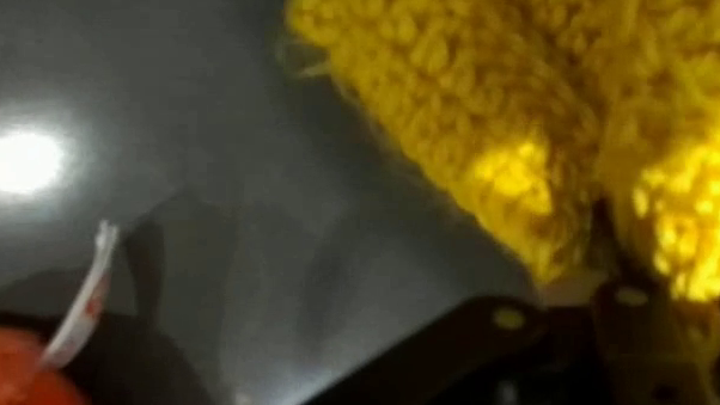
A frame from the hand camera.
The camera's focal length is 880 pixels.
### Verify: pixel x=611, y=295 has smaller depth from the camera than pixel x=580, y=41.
Yes

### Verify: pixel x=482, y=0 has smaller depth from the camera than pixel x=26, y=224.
Yes

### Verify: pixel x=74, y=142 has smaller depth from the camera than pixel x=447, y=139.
No

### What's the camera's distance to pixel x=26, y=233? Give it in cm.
About 21.6cm

